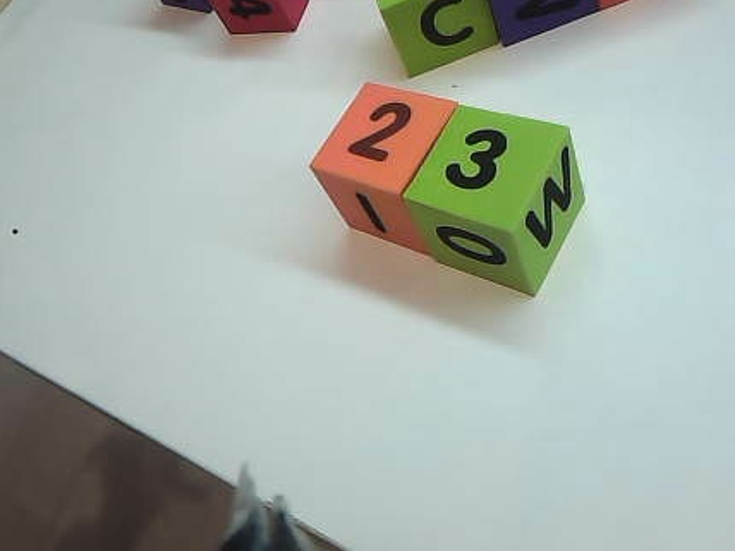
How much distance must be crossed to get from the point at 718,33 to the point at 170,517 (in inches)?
41.86

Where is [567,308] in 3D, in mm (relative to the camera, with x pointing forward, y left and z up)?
(317, -80, -13)

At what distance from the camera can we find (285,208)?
398mm

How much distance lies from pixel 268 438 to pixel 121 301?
0.125 meters

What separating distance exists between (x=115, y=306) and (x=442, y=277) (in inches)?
6.92

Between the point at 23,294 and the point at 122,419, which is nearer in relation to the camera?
the point at 122,419

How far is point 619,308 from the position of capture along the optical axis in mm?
309

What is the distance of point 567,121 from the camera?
1.190ft

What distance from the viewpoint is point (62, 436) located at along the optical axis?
1334mm

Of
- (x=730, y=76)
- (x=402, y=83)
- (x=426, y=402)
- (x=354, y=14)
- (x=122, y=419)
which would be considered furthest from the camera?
(x=354, y=14)

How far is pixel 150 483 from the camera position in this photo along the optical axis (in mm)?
1232

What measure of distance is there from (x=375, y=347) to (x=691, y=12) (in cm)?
21.7

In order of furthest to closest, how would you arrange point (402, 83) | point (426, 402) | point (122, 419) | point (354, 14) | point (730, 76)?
point (354, 14) → point (402, 83) → point (122, 419) → point (730, 76) → point (426, 402)

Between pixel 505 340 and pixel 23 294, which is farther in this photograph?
pixel 23 294

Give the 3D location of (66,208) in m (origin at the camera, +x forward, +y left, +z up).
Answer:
(0.460, 0.180, 0.040)

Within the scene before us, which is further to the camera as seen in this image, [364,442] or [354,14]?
[354,14]

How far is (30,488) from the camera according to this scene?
1.307 metres

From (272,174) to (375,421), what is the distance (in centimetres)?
15.5

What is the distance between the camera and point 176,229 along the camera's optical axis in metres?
0.418

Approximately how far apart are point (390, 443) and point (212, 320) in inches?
4.50

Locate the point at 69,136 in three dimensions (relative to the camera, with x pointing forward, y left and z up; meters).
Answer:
(0.496, 0.193, 0.090)

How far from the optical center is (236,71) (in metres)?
0.469

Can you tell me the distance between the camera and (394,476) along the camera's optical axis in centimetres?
30.8
